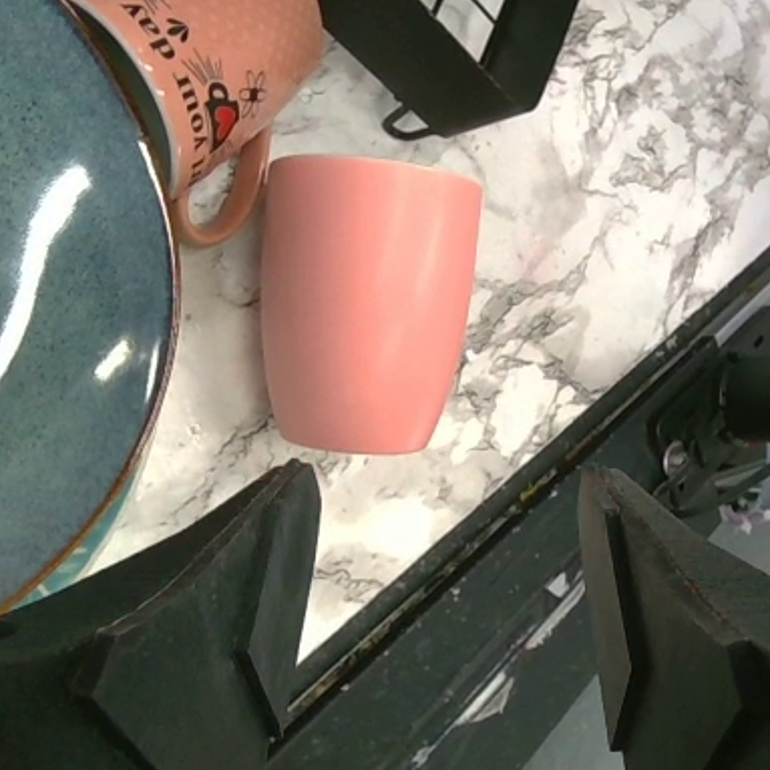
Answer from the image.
- Split the photo with one vertical cut so the lettered salmon mug @ (x=210, y=35) and the pink mug @ (x=366, y=236) land in different parts: is the pink mug @ (x=366, y=236) in the right or left part?
= right
- A gripper sweeps horizontally across the image from the right edge to the left edge. Which does it pass first, the pink mug @ (x=366, y=236) or the lettered salmon mug @ (x=210, y=35)?
= the pink mug
